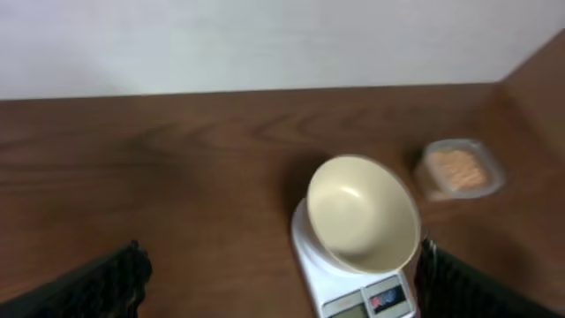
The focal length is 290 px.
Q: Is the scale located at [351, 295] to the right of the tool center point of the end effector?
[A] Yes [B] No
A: A
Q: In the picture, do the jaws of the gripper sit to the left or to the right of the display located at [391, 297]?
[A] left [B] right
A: A
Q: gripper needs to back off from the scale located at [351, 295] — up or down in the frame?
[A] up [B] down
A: A
